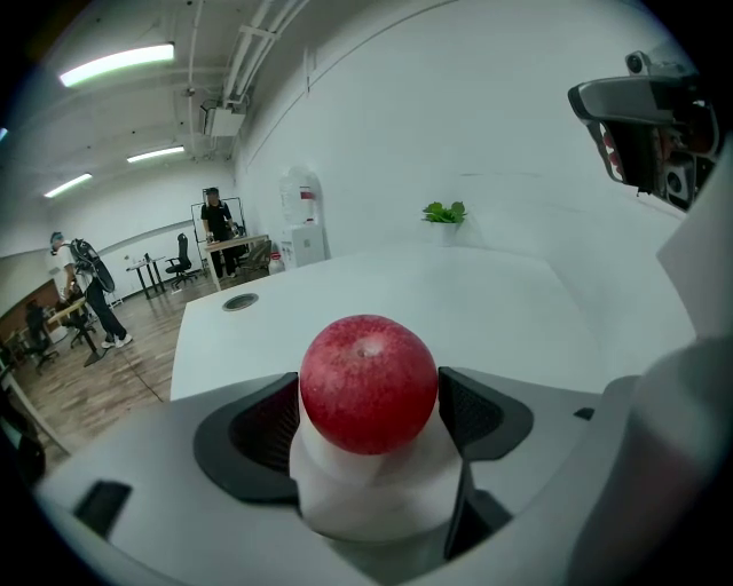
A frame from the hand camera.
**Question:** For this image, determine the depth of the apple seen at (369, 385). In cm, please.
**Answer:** 7.7 centimeters.

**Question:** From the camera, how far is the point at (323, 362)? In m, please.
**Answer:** 0.088 meters.

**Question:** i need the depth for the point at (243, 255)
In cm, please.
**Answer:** 320.4 centimeters.

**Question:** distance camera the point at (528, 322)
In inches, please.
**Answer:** 7.7 inches.

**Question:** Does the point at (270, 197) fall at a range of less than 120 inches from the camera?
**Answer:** Yes.

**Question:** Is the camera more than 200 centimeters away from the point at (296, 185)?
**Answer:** No.

